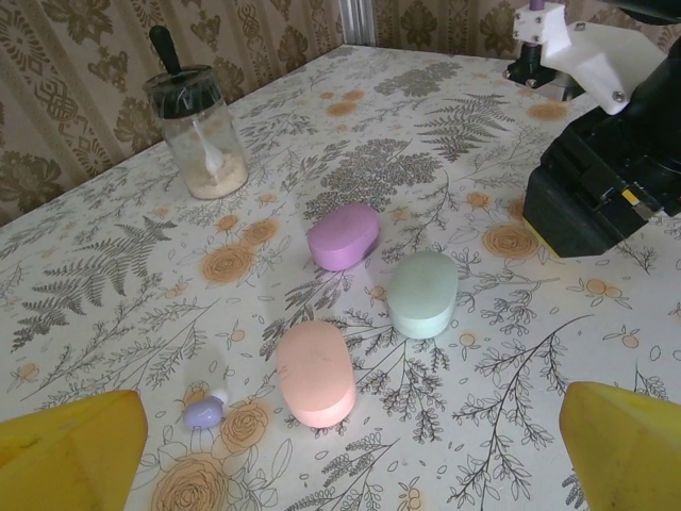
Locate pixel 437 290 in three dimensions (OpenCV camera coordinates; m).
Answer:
(0.056, 0.020, 0.249)

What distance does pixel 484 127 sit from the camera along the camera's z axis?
0.438 m

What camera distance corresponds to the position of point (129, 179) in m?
0.471

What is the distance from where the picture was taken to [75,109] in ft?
1.522

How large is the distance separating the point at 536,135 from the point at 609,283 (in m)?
0.201

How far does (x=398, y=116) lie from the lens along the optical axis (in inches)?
19.13

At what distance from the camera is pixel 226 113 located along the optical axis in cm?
38.5

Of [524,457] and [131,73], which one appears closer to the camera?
[524,457]

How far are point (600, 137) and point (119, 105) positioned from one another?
1.678 ft

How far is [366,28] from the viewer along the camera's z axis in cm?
73.1

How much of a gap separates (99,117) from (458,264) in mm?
449

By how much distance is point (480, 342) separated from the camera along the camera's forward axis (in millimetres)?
248

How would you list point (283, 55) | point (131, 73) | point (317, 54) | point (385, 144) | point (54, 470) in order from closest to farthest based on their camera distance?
point (54, 470) < point (385, 144) < point (131, 73) < point (283, 55) < point (317, 54)

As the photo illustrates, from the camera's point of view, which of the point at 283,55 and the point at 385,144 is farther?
the point at 283,55

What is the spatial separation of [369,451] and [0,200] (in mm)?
473

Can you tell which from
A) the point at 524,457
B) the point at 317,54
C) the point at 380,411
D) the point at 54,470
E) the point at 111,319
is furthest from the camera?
the point at 317,54

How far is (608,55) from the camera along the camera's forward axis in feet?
0.701

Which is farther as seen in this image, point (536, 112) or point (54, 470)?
point (536, 112)

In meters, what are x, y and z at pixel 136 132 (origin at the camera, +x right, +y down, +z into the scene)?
(-0.264, -0.157, 0.524)

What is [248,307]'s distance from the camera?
29.7cm

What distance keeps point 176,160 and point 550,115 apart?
38.6 centimetres

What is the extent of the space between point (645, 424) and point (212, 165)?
0.386m

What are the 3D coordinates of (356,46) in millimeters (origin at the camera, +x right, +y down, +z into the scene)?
(22, -359, 706)
